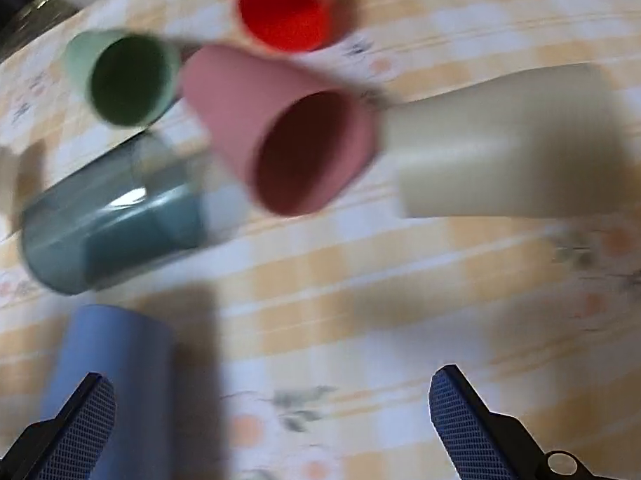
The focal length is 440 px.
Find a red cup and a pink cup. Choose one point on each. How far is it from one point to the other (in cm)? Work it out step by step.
Red cup: pixel (289, 3), depth ≈ 27.1 cm
Pink cup: pixel (289, 133), depth ≈ 24.2 cm
Gap across the image ≈ 11.2 cm
Depth gap = 27.1 - 24.2 = 2.9 cm
Distance = √(gap across the image² + depth gap²) = √(11.2² + 2.9²) = 11.6 cm
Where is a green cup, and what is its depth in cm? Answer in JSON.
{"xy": [125, 76], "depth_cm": 30.2}
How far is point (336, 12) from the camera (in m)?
0.29
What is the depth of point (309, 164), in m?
0.24
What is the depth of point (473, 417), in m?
0.09
